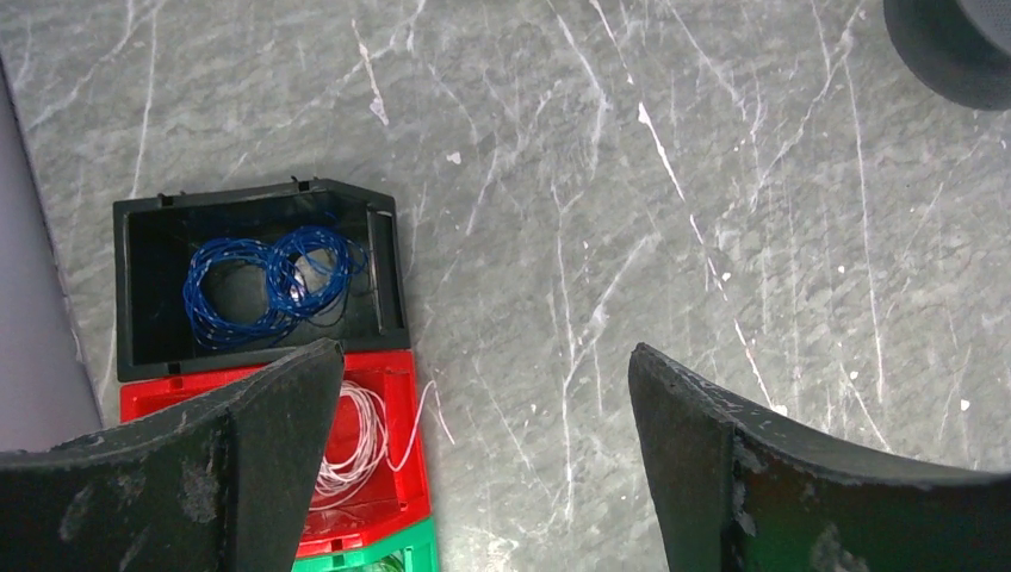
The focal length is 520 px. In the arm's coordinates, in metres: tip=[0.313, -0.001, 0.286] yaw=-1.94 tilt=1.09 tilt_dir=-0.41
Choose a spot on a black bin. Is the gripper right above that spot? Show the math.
Black bin: pixel (162, 225)
Where the gripper would land: (468, 377)
Offset right in the picture ≈ -0.218 m
Offset up in the picture ≈ 0.099 m
Picture right, in the arm's axes = (cos(yaw), sin(yaw)) = (cos(-1.94), sin(-1.94)) = (-0.361, -0.933)
Picture up, in the arm's axes = (-sin(yaw), cos(yaw)) = (0.933, -0.361)
Move = offset right × picture right + offset up × picture up = -0.218 × (-0.361, -0.933) + 0.099 × (0.933, -0.361) = (0.171, 0.168) m
Goal = tip + move = (0.313, -0.001) + (0.171, 0.168) = (0.484, 0.167) m
Distance to move = √(0.171² + 0.168²) = 0.240 m
Lined up (within 0.02 m)? 0.240 ≥ 0.02, so no
